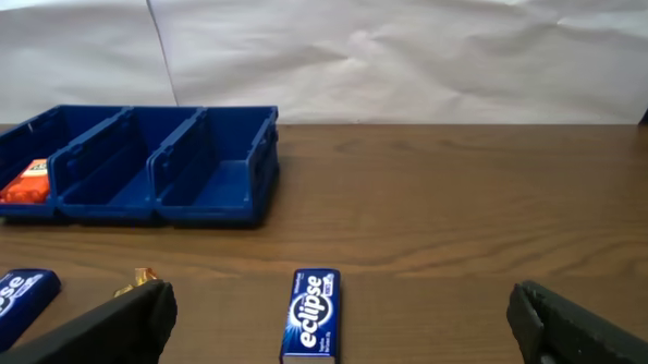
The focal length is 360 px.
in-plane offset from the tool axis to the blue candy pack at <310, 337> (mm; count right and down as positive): -26, +142
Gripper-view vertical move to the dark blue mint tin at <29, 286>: down
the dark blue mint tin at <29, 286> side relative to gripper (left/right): left
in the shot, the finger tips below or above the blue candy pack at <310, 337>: above
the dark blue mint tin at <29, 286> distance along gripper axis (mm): 128
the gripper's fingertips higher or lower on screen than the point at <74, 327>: higher
